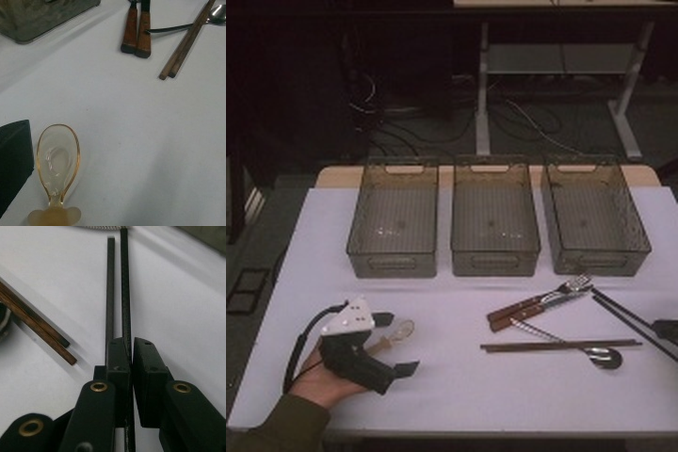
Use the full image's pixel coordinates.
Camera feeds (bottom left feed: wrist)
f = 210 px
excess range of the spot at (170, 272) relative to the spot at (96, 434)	10 centimetres.
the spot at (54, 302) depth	15 centimetres.
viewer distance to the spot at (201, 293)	14 centimetres.
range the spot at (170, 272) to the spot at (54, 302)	9 centimetres.
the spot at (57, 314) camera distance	14 centimetres.
